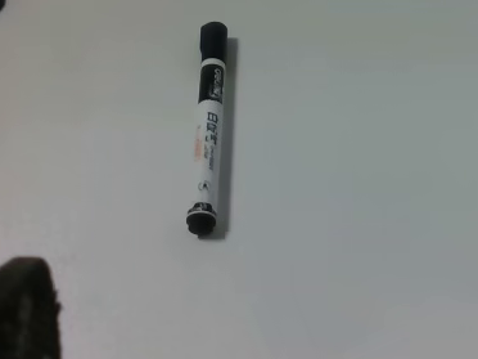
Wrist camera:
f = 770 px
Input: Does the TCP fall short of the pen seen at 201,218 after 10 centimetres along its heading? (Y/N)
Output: Y
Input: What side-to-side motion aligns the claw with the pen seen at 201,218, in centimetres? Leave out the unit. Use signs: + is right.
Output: -6.7
